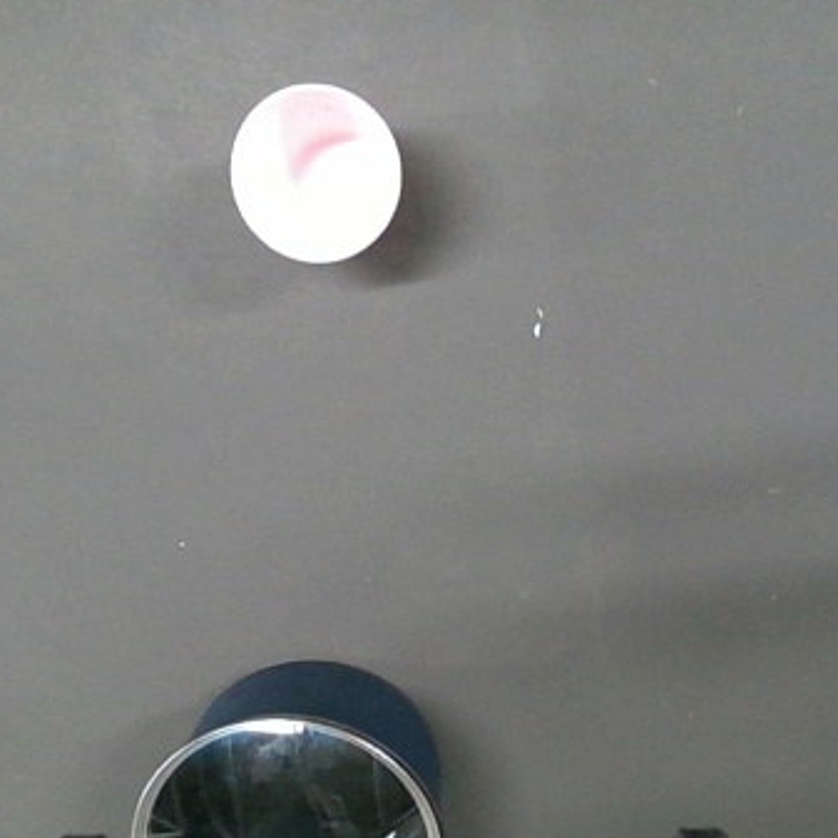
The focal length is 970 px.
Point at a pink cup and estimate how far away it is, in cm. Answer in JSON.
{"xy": [317, 175], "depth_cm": 50.1}
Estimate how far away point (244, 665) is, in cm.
59.0
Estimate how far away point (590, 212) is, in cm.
50.8
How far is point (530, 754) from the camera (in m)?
0.60
